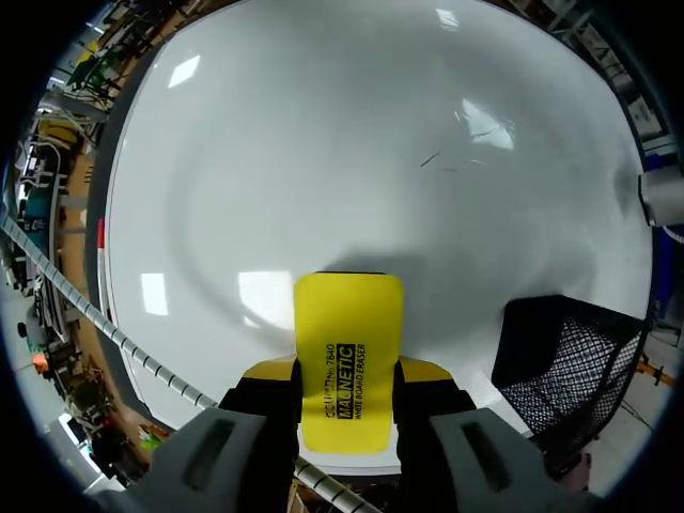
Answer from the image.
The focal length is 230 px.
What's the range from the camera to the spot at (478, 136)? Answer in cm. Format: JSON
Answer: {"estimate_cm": 12.2}
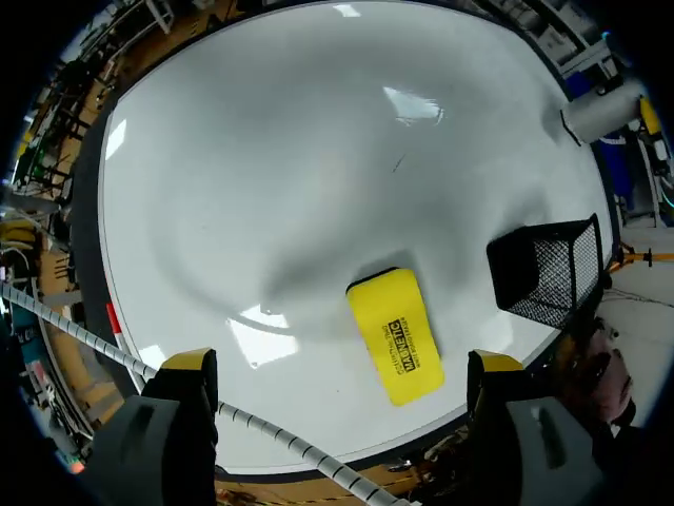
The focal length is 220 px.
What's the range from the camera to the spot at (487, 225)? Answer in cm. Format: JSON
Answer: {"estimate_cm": 17.7}
